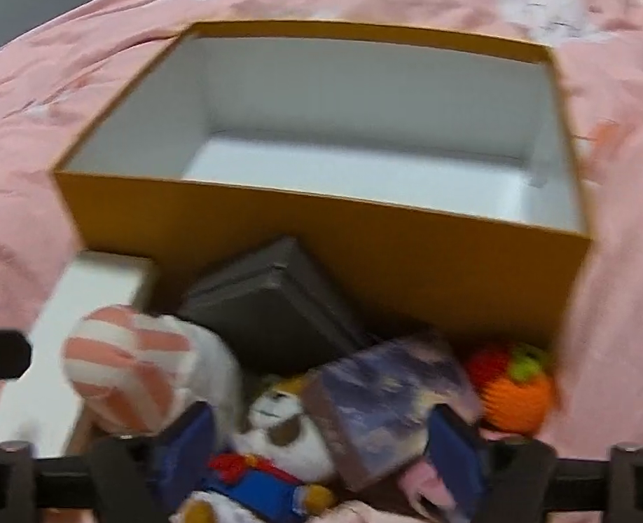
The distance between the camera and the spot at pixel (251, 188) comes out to 11 inches.
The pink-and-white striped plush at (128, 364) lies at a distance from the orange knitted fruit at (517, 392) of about 8 inches.
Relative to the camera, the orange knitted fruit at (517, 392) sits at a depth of 11 inches.
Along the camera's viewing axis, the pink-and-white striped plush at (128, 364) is 9 inches out.
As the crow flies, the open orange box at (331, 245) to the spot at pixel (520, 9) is 20 inches.
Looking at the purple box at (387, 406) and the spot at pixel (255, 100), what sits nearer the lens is the purple box at (387, 406).
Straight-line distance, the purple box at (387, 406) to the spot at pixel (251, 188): 5 inches.
